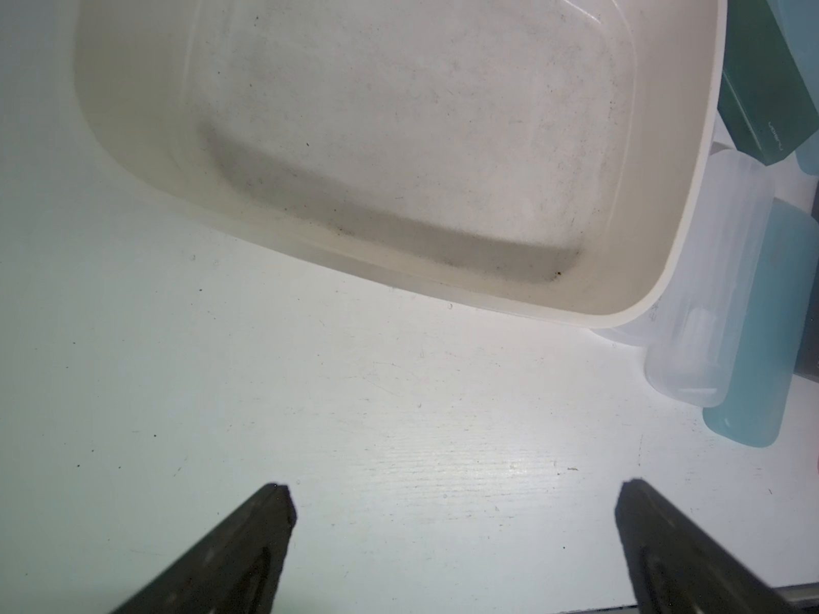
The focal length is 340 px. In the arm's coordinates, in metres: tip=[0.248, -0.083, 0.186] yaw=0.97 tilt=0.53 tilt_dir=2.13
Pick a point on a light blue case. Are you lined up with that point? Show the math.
Light blue case: at (747, 418)
Going straight down, the gripper lands at: (407, 375)
Error right in the picture ≈ 0.320 m
Error up in the picture ≈ -0.052 m
Picture right, in the arm's axes = (cos(yaw), sin(yaw)) = (cos(0.97), sin(0.97)) = (0.565, 0.825)
Picture up, in the arm's axes = (-sin(yaw), cos(yaw)) = (-0.825, 0.565)
Move = error right × picture right + error up × picture up = 0.320 × (0.565, 0.825) + (-0.052) × (-0.825, 0.565) = (0.224, 0.235) m
New position = tip + move = (0.248, -0.083) + (0.224, 0.235) = (0.472, 0.152) m
Length of the move = √(0.224² + 0.235²) = 0.325 m
Lined up (within 0.02 m)? 0.325 ≥ 0.02, so no
